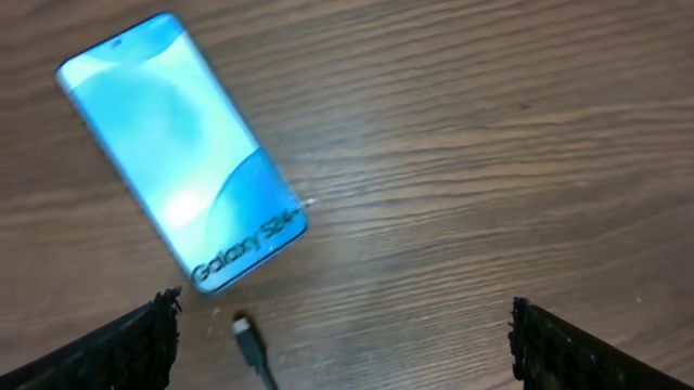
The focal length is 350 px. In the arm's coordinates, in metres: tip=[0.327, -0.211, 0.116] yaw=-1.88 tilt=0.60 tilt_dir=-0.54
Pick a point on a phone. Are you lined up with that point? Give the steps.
Phone: pixel (179, 152)
Where the gripper would land, going straight down: (313, 275)
Error right in the image ~ -0.080 m
Error up in the image ~ 0.071 m
Image right, in the arm's axes = (cos(yaw), sin(yaw)) = (cos(-1.88), sin(-1.88)) = (-0.304, -0.953)
Image up, in the arm's axes = (-sin(yaw), cos(yaw)) = (0.953, -0.304)
Move = error right * image right + error up * image up = -0.080 * (-0.304, -0.953) + 0.071 * (0.953, -0.304) = (0.092, 0.055) m
Target = tip + move = (0.327, -0.211) + (0.092, 0.055) = (0.419, -0.156) m
Distance to move = sqrt(0.092**2 + 0.055**2) = 0.107 m
Lined up (within 0.02 m)? 0.107 >= 0.02, so no
